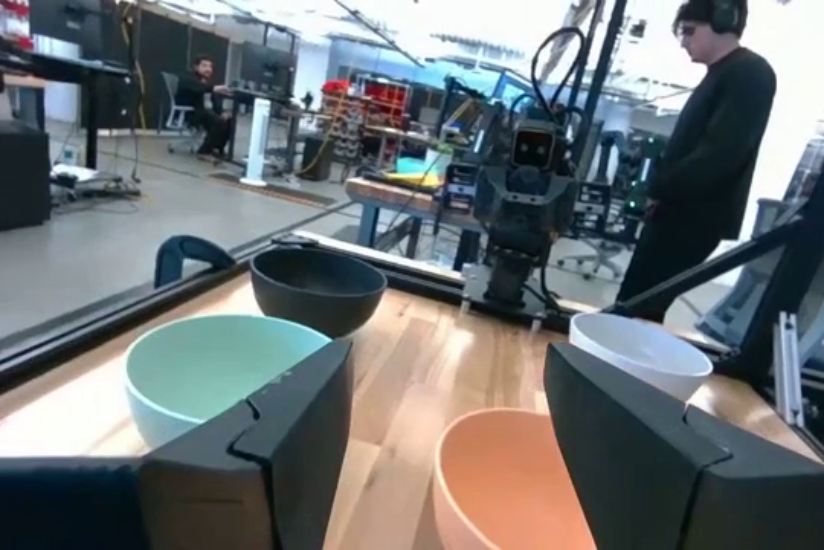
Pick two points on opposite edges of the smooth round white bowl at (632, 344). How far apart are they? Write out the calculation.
Real size ≈ 15.3 cm
Opposite edges: (575, 315), (704, 381)
Size in pixels = sqrt((704 - 575)^2 + (381 - 315)^2) = 145 px
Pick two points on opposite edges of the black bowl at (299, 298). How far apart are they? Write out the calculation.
Real size ≈ 14.7 cm
Opposite edges: (251, 266), (375, 309)
Size in pixels = sqrt((375 - 251)^2 + (309 - 266)^2) = 131 px
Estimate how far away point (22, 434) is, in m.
0.334
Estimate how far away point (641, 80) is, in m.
4.152
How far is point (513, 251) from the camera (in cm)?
72.8
